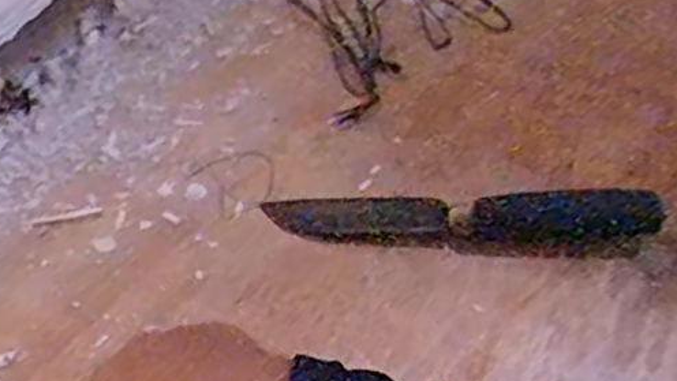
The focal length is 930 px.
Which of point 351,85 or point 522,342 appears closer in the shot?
point 522,342

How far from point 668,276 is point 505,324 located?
0.091 m

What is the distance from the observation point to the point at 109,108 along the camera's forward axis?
2.018 ft

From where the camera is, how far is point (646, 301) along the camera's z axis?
502mm

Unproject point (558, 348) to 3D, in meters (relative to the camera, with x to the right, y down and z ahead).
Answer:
(0.110, 0.080, 0.484)

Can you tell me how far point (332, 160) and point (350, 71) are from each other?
3.05 inches

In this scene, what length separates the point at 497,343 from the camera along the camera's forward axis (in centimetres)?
48.7

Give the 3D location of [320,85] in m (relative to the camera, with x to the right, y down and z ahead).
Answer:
(-0.013, -0.070, 0.624)

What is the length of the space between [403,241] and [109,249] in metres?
0.169

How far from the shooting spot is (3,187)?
0.566 metres

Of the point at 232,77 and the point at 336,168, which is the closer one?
the point at 336,168

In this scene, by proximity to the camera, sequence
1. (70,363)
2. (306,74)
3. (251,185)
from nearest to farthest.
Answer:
(70,363)
(251,185)
(306,74)

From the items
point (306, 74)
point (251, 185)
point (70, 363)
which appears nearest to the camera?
point (70, 363)

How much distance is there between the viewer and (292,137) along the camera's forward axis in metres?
0.593

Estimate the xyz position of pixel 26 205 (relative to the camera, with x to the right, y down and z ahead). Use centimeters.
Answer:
(-19.1, 0.9, 55.6)

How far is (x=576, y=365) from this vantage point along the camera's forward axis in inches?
18.81

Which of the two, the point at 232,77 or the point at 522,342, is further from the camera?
the point at 232,77

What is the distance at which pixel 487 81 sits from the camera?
0.627 meters

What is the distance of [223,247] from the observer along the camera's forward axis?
0.534m

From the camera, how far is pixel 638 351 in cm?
48.3

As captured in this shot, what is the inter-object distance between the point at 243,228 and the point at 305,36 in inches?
6.97

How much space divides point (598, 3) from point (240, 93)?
25.9 cm

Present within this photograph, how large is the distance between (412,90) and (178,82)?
0.524 ft
